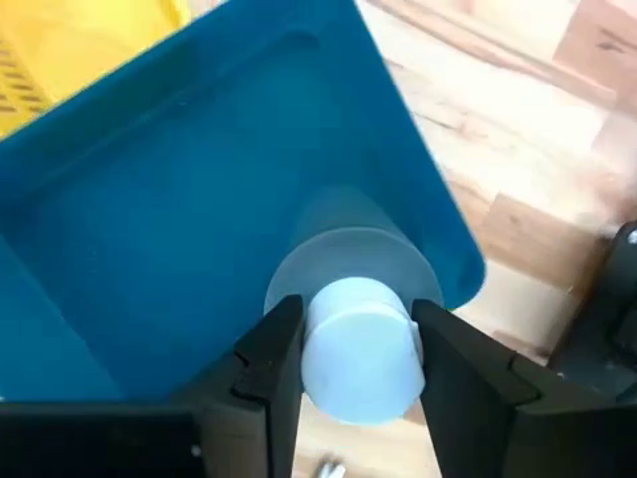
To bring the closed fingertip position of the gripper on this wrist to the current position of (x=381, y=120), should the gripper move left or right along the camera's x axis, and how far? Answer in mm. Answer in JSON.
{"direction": "right", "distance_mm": 26}

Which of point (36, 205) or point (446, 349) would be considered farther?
point (36, 205)

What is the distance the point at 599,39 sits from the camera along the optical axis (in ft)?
0.896

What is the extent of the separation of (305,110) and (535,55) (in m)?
0.151

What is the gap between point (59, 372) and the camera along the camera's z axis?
10.29 inches

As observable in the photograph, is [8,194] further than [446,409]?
Yes

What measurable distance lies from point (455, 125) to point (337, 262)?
8.02 inches

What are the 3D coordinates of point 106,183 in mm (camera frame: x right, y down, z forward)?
(-133, -34, 269)

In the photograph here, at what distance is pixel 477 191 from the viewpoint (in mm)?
287

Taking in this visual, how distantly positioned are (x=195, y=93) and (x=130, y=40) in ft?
0.153

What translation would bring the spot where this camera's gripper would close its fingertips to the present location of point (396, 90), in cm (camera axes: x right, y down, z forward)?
(2.5, -8.8, 9.1)

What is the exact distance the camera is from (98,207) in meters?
0.272

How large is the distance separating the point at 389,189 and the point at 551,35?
5.51 inches

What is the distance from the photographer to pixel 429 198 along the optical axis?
0.247 meters

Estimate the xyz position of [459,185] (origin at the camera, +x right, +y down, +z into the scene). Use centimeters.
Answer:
(9.4, -3.6, 28.5)

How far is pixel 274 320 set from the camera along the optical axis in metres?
0.088

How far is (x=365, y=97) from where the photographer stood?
0.255 metres

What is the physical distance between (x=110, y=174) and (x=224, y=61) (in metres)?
0.100

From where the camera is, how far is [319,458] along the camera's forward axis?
31.6cm

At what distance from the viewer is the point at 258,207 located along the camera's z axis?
0.279m

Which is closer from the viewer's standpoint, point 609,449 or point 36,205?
point 609,449

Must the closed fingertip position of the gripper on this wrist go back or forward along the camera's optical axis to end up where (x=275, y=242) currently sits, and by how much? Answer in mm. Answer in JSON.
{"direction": "forward", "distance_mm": 175}

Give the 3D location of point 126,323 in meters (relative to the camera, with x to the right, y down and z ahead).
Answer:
(-0.128, 0.056, 0.287)

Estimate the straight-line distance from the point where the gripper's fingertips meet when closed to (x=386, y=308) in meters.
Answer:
0.022

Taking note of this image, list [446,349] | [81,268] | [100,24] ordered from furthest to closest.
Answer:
1. [81,268]
2. [100,24]
3. [446,349]

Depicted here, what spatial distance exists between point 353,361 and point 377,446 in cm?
26.7

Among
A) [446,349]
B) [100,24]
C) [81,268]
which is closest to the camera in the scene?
[446,349]
